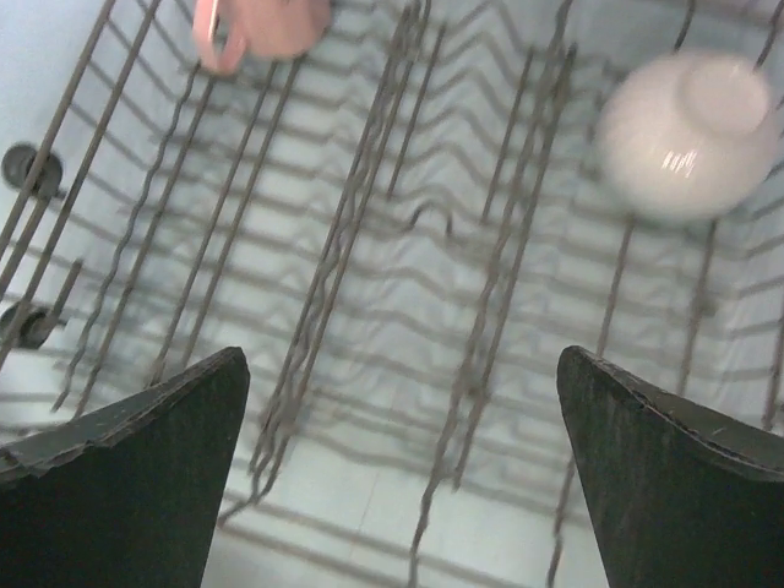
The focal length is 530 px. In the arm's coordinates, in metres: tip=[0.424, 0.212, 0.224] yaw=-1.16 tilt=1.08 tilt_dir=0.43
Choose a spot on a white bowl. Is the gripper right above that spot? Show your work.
White bowl: pixel (689, 131)
Going straight down, the gripper lands at: (421, 383)
Error right in the picture ≈ 0.167 m
Error up in the picture ≈ 0.145 m
Picture right, in the arm's axes = (cos(yaw), sin(yaw)) = (cos(-1.16), sin(-1.16)) = (0.399, -0.917)
Picture up, in the arm's axes = (-sin(yaw), cos(yaw)) = (0.917, 0.399)
Move = error right × picture right + error up × picture up = 0.167 × (0.399, -0.917) + 0.145 × (0.917, 0.399) = (0.200, -0.095) m
New position = tip + move = (0.424, 0.212) + (0.200, -0.095) = (0.624, 0.117) m
Distance to move = √(0.200² + (-0.095)²) = 0.221 m
Lined up (within 0.02 m)? 0.221 ≥ 0.02, so no
